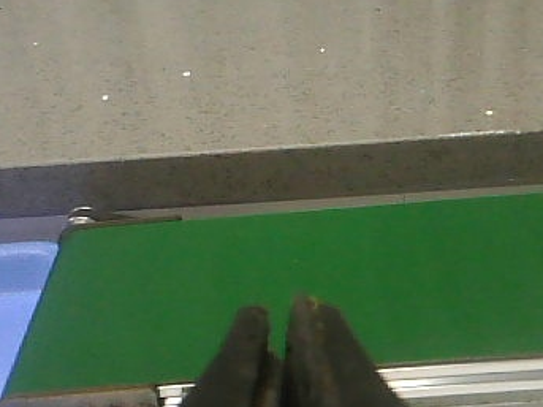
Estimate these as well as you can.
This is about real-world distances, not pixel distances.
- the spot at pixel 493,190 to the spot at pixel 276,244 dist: 175 millimetres
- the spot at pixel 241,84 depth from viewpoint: 635 millimetres
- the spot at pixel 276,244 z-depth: 471 millimetres
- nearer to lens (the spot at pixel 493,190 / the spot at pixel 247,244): the spot at pixel 247,244
